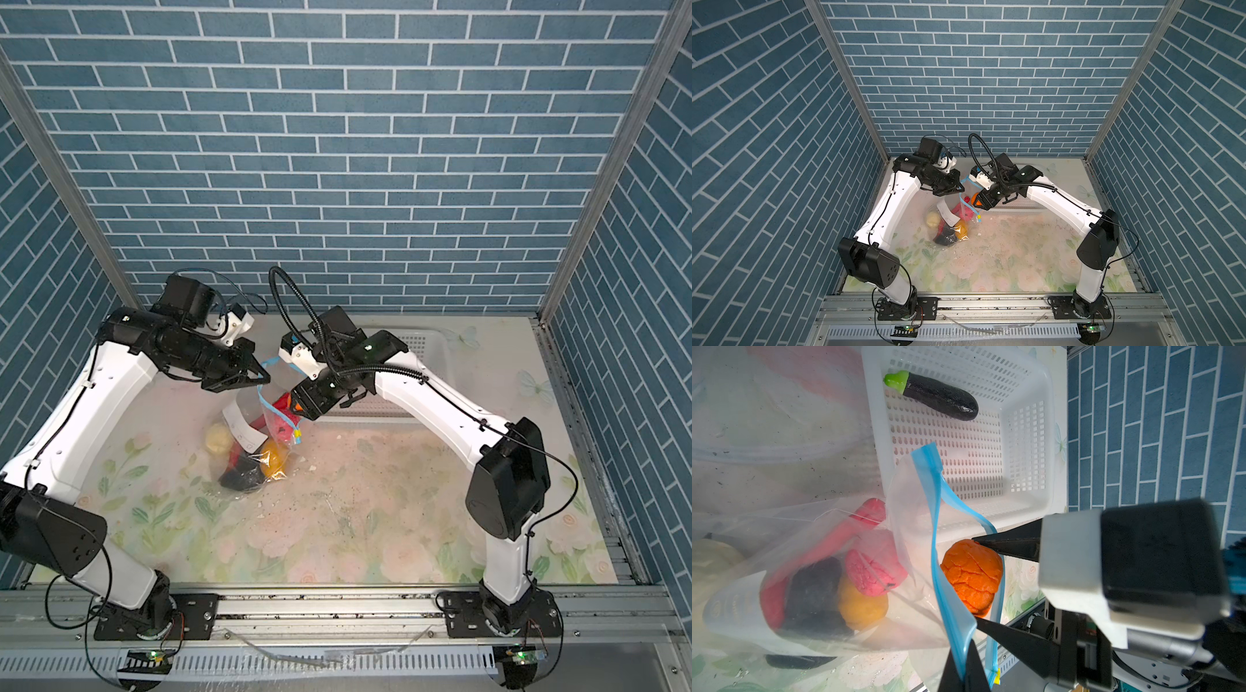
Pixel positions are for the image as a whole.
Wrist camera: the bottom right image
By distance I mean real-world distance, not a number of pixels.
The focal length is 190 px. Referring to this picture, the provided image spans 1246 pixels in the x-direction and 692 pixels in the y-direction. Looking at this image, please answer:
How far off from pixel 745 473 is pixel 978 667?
319mm

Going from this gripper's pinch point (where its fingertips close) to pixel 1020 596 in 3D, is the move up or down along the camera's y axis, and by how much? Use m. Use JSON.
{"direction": "down", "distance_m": 0.117}

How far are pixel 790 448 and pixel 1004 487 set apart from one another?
399mm

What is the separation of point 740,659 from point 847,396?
346 mm

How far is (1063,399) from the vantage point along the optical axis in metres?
0.59

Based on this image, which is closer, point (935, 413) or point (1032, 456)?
point (935, 413)

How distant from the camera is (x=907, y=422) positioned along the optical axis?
12.90 inches

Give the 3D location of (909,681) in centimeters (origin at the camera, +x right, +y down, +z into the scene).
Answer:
(-10.0, 26.4, 37.7)

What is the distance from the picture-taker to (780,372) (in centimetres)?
23.5

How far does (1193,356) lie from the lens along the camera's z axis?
0.46 meters

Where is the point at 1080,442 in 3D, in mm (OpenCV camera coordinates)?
(412, -299, 672)

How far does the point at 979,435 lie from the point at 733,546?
0.42 metres

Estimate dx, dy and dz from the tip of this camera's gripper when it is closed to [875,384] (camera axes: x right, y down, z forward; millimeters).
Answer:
(-91, -201, 114)

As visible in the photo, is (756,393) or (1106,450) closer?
(756,393)

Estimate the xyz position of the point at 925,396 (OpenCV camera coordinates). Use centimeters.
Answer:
(-5.7, -20.5, 30.7)

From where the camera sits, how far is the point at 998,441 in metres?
0.45

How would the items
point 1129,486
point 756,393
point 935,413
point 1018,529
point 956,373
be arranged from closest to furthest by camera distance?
point 1018,529 → point 756,393 → point 956,373 → point 935,413 → point 1129,486

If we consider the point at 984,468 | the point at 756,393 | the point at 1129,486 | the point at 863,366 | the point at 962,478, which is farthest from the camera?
the point at 1129,486

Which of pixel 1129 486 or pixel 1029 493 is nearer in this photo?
pixel 1029 493

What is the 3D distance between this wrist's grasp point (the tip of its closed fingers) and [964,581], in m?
0.05

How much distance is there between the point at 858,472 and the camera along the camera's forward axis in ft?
0.96

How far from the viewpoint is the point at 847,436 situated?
280mm

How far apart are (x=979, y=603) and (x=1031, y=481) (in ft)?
1.19

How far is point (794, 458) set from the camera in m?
0.25

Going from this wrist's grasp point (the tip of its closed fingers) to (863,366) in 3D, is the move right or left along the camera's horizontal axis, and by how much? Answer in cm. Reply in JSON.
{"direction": "left", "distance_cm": 10.0}

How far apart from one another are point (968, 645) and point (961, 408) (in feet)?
1.18

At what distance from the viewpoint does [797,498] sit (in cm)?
25.4
